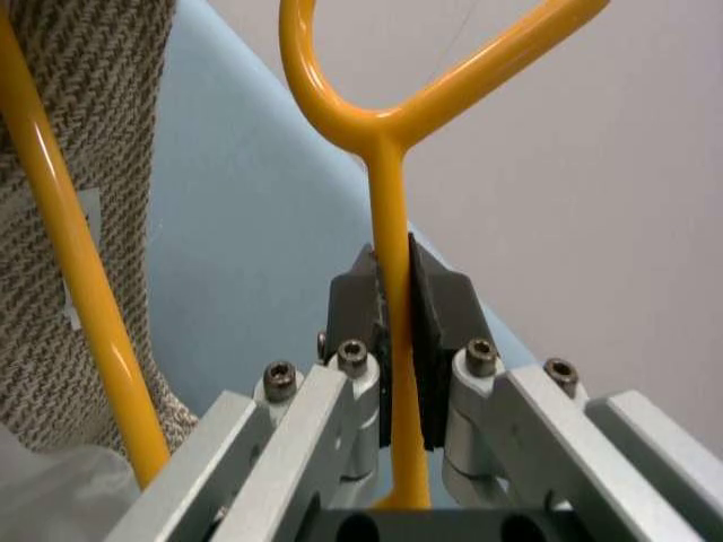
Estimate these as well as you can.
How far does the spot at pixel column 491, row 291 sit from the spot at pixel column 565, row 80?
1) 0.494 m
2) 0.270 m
2)
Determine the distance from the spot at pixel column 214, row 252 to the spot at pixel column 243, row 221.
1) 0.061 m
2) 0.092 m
1)
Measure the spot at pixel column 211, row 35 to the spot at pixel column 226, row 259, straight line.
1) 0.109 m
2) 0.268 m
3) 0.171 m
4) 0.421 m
2)
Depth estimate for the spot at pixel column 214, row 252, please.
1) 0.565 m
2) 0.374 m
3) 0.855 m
1)
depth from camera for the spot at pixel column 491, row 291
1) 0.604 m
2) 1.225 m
1)
